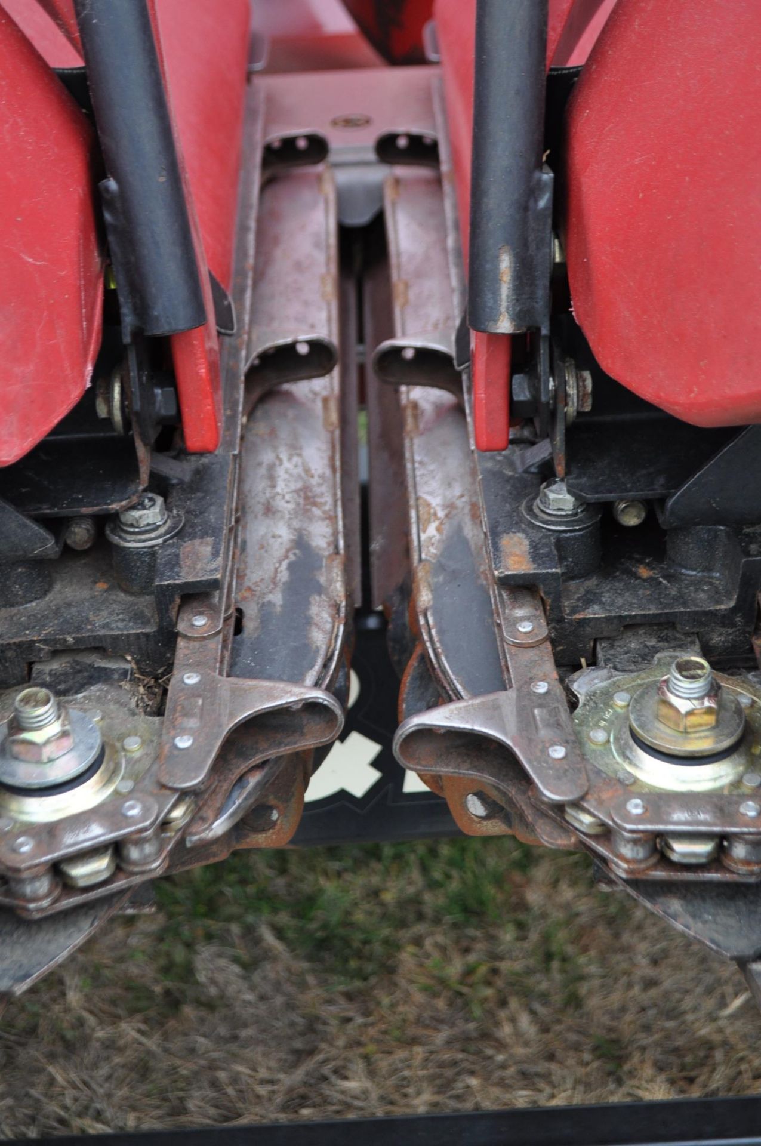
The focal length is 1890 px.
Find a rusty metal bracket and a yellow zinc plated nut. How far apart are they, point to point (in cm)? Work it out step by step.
Rusty metal bracket: pixel (495, 733), depth ≈ 91.2 cm
Yellow zinc plated nut: pixel (38, 728), depth ≈ 89.7 cm
Gap in the image plane ≈ 21.8 cm
Depth gap = 91.2 - 89.7 = 1.5 cm
Distance = sqrt(gap in the image plane^2 + depth gap^2) = sqrt(21.8^2 + 1.5^2) = 21.9 cm
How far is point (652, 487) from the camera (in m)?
1.014
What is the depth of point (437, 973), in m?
1.217
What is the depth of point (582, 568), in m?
1.043
